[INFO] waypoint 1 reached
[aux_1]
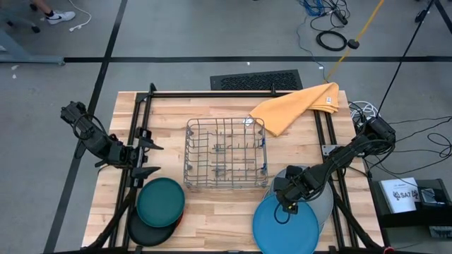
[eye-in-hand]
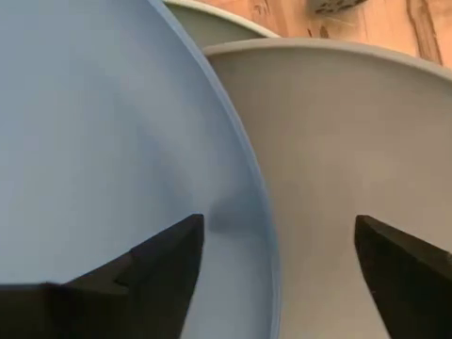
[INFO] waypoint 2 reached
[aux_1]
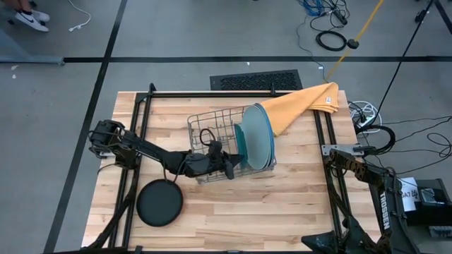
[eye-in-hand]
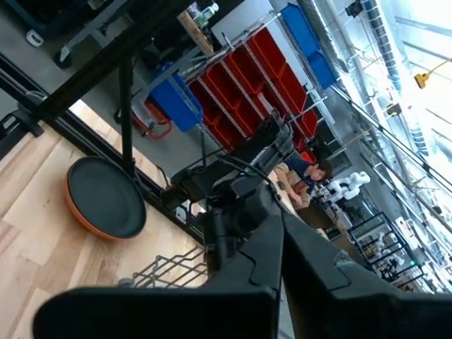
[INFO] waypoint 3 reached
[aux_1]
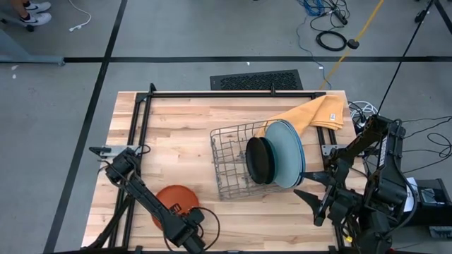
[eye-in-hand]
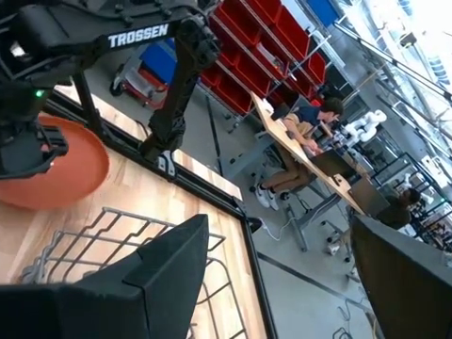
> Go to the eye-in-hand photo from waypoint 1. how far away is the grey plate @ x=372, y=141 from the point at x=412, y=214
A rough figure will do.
Around 0.03 metres
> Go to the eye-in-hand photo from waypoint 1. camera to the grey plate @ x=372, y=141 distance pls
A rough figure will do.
Around 0.12 metres
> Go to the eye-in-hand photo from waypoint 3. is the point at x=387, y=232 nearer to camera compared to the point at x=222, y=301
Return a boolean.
True
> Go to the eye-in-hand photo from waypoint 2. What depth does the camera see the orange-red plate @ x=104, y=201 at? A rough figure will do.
Around 0.66 metres
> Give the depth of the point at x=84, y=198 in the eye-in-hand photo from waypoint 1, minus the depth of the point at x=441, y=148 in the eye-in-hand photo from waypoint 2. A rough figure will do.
-4.66 metres
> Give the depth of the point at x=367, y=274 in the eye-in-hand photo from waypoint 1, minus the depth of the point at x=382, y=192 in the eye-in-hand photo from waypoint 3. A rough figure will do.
-2.74 metres
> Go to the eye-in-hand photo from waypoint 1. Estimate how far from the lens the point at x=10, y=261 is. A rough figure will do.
Around 0.14 metres
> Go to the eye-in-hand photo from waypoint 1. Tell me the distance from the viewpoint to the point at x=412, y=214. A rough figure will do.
Around 0.12 metres
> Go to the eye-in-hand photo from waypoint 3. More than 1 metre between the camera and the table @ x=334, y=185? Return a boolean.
True
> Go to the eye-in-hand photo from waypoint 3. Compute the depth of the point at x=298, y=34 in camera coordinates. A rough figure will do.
Around 3.55 metres
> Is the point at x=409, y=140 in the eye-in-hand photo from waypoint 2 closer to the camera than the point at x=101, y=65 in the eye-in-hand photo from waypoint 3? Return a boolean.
False
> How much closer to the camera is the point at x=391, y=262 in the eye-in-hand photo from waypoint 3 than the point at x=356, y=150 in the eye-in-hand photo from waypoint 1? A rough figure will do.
0.04 metres
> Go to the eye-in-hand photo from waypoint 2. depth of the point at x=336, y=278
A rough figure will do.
Around 0.06 metres
